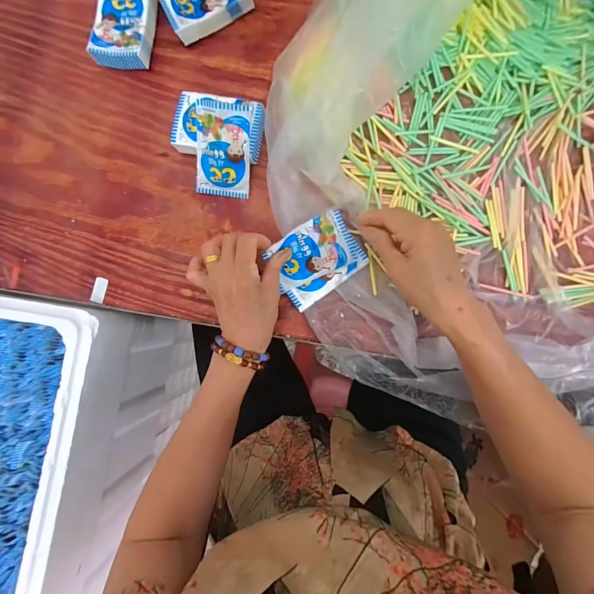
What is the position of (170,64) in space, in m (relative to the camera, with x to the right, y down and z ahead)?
(-0.172, -0.315, 0.417)

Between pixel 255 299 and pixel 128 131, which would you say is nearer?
pixel 255 299

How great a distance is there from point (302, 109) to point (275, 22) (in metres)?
0.213

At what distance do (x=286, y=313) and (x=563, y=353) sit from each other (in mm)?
311

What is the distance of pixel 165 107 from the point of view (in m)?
0.414

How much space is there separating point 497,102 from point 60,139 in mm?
568

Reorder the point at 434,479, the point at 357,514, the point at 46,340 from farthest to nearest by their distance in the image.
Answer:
the point at 46,340 > the point at 434,479 > the point at 357,514

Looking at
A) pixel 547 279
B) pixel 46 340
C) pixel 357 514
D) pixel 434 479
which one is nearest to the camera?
pixel 357 514

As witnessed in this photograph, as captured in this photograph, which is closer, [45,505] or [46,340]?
[45,505]

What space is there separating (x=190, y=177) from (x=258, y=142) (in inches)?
3.95

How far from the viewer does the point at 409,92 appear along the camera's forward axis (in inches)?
15.10

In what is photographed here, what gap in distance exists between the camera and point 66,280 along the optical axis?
0.411 meters

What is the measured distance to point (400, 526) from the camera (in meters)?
0.341

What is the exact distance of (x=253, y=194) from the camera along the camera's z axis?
15.74 inches

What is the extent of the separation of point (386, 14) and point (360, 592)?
47.1 centimetres

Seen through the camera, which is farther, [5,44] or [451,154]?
[5,44]

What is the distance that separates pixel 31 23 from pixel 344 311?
0.588 meters

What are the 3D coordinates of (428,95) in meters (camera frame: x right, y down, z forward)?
(0.161, -0.249, 0.380)

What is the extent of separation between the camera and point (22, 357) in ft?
1.686

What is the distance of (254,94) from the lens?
402mm

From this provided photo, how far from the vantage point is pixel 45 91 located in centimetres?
42.5

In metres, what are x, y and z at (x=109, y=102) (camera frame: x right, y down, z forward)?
(-0.255, -0.265, 0.418)

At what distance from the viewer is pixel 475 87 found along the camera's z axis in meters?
0.378
